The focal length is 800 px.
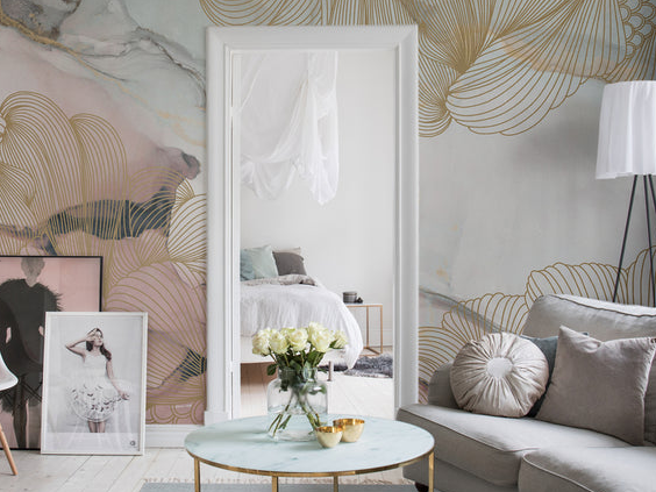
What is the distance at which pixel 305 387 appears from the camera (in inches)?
101

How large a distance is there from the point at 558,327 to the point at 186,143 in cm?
208

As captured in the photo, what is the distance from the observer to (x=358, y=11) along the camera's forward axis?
4174 mm

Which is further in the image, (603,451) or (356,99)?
(356,99)

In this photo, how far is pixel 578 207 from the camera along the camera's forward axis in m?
4.23

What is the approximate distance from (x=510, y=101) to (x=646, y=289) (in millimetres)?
1224

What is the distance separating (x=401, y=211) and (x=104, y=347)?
5.57 ft

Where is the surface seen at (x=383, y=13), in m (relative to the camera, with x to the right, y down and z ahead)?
(0.29, -1.22, 4.18)

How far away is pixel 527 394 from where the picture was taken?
3027 mm

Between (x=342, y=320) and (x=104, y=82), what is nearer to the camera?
(x=104, y=82)

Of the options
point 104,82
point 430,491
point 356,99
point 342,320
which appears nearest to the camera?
point 430,491

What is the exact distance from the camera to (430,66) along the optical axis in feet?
13.8

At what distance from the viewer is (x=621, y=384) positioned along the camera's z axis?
279cm

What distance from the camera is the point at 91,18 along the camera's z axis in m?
4.15

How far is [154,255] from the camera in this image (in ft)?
13.6

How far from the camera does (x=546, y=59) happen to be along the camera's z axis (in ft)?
13.8

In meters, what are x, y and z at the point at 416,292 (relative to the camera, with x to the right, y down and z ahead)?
(0.47, 0.24, 4.19)

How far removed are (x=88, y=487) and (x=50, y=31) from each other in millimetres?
2316

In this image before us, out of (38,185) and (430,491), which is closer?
(430,491)

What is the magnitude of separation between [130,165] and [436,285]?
172 cm

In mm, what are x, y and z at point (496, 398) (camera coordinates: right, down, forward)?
(638, 579, 3031)

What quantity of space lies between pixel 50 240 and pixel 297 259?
3.42 metres

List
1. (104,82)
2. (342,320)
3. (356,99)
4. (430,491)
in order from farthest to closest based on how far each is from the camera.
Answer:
(356,99), (342,320), (104,82), (430,491)
